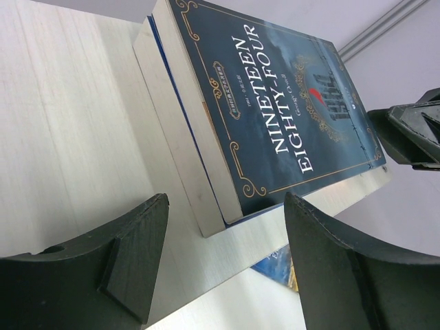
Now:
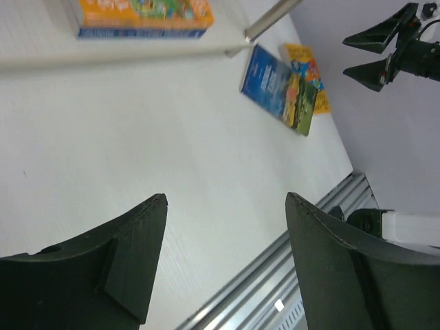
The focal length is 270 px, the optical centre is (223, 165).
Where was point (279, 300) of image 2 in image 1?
out of view
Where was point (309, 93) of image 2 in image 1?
hidden
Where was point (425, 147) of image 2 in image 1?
out of view
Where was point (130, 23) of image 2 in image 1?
hidden
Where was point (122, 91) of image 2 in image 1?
hidden
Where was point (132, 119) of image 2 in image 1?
out of view
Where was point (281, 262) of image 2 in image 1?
out of view
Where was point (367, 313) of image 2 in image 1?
on the gripper
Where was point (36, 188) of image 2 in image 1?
out of view
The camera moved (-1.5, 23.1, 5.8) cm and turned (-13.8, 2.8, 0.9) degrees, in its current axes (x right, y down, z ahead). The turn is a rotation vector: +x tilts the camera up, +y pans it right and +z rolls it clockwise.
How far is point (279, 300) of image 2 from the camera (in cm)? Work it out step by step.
In image 1: out of view, so can't triangulate
Depth ≈ 50.8 cm
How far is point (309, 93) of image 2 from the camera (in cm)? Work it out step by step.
In image 1: hidden, so can't triangulate
Depth ≈ 68.7 cm
